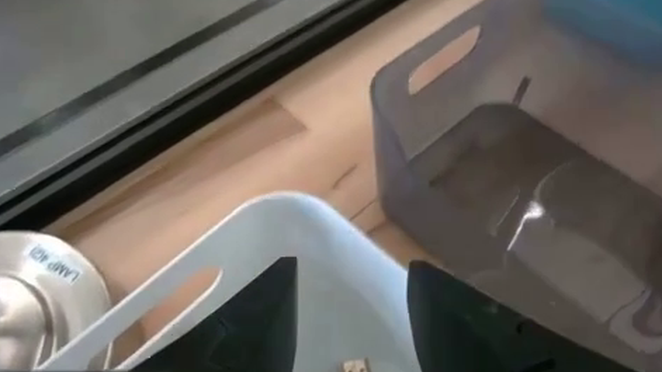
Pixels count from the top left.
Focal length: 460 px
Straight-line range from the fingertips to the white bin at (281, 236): 7.7 cm.
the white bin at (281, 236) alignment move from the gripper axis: Left: 2.3 cm; down: 2.1 cm.
